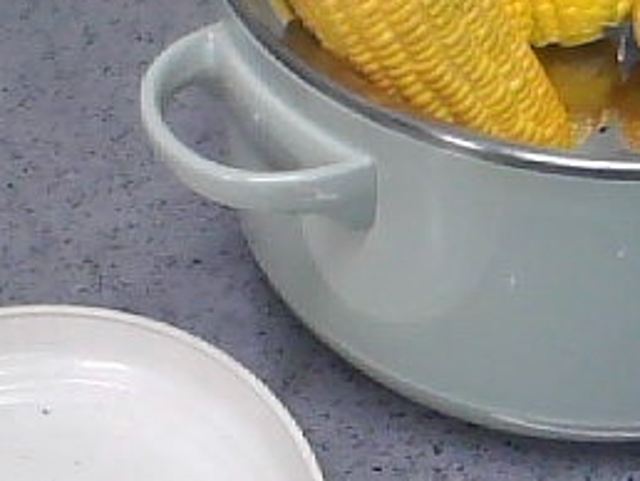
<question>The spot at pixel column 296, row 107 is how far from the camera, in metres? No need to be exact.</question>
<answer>Roughly 0.32 m</answer>
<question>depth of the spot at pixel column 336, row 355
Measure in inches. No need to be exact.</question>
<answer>Roughly 17 in</answer>
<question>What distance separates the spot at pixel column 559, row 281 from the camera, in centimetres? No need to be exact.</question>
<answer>Roughly 31 cm</answer>
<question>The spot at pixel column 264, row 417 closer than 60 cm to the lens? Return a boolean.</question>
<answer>True</answer>
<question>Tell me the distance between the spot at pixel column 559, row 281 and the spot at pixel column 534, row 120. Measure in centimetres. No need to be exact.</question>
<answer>Roughly 6 cm</answer>
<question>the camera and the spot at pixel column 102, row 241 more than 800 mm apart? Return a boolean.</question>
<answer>False</answer>
